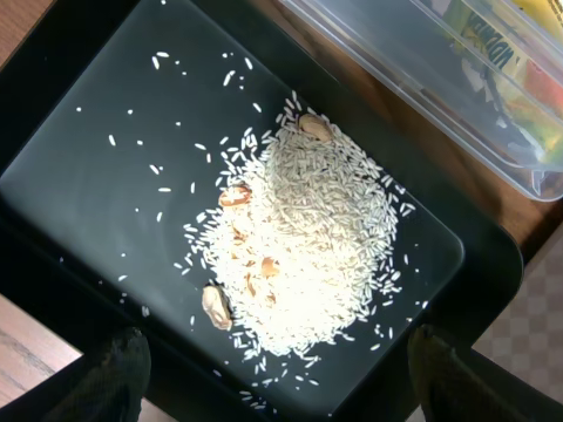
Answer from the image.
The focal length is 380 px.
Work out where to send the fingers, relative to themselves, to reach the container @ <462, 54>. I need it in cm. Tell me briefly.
I'd say 9.1 cm to the right, 6.0 cm up and 12.9 cm forward.

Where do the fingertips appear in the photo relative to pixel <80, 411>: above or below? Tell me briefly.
The fingertips appear above pixel <80, 411> in the photo.

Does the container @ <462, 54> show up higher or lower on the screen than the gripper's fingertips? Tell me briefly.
In the picture, the container @ <462, 54> appears higher than the gripper's fingertips.

